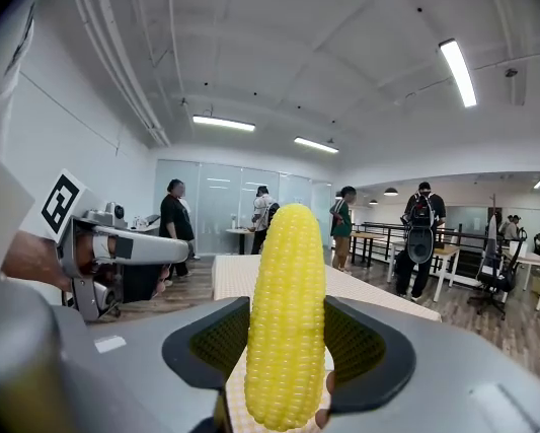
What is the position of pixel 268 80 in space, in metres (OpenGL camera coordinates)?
(-0.086, 2.697, -2.471)

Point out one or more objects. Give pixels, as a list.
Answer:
- cob [287,312]

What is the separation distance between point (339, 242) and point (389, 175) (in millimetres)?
2582

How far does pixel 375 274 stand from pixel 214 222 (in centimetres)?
387.8

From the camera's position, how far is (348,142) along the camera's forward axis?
423.4 cm

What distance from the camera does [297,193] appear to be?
456.4cm

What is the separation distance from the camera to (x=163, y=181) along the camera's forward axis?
3.382 meters

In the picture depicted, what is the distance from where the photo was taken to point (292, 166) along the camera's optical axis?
447.0cm

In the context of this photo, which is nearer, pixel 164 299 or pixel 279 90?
pixel 164 299

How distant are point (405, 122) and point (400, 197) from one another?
8.954ft

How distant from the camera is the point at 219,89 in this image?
8.896 feet

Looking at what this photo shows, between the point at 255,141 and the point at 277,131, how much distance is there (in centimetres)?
71.4

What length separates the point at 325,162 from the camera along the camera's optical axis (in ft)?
15.998

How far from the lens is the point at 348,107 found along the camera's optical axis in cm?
291.6

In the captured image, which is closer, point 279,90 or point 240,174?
point 279,90

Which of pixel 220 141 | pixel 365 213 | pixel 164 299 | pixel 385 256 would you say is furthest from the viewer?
pixel 365 213

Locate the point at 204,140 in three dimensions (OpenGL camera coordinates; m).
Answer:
(-1.730, 1.953, -3.628)

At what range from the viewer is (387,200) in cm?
484.1
